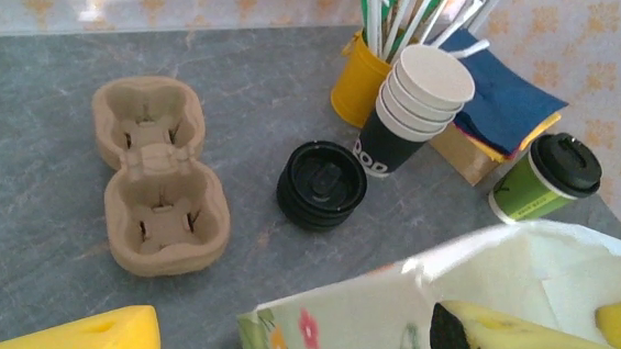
Input: Planning a pinch grasp: is the black lid at (x=564, y=159) narrower than the 5 centimeters finger gap?
Output: no
